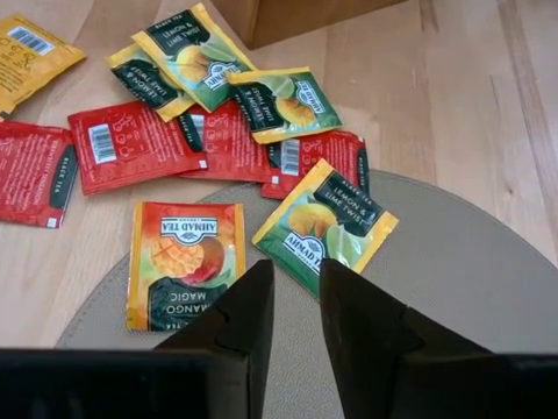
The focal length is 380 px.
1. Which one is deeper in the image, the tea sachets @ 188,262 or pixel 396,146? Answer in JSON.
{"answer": "pixel 396,146"}
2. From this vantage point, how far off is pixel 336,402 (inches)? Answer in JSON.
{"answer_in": 8.0}
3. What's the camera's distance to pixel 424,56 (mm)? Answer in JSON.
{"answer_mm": 348}
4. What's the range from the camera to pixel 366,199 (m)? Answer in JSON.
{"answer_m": 0.256}
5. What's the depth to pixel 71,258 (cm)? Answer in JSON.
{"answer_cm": 20.4}
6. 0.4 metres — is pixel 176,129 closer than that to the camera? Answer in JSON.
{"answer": true}
